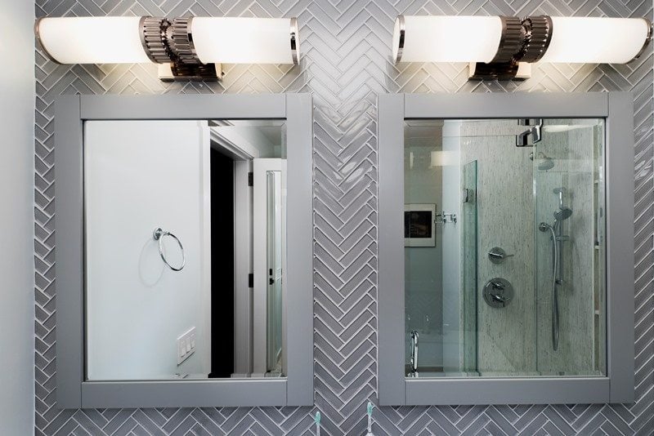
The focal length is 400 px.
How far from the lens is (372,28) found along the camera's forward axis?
1128 millimetres

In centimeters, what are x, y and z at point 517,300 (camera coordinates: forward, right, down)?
(112, 53, 23)

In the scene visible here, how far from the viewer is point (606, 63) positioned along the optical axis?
1.09m

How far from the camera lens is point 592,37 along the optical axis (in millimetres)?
1016

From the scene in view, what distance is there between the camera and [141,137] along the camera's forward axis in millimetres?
1108

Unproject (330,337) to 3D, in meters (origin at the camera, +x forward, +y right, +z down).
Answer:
(1.12, 0.01, 0.33)

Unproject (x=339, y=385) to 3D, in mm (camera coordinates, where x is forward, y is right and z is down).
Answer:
(1126, 35, 470)

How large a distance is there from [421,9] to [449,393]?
3.50 ft

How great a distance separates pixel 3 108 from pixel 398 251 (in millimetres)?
1077

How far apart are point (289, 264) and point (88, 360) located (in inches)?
24.2

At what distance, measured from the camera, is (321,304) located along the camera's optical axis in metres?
1.12

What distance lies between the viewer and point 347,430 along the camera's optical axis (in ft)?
3.69

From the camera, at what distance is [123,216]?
112 cm

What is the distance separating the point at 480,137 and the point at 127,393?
1.19 metres

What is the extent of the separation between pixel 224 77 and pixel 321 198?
434 millimetres

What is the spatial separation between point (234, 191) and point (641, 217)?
1136mm

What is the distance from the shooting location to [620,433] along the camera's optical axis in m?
1.13

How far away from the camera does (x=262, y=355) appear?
110cm
